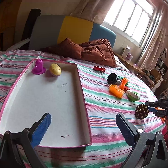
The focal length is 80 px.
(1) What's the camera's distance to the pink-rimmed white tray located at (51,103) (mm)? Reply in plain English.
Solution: 182 millimeters from the camera.
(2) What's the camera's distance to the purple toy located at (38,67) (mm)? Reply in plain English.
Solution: 244 millimeters from the camera.
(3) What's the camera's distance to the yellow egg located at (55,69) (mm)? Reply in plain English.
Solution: 253 millimeters from the camera.
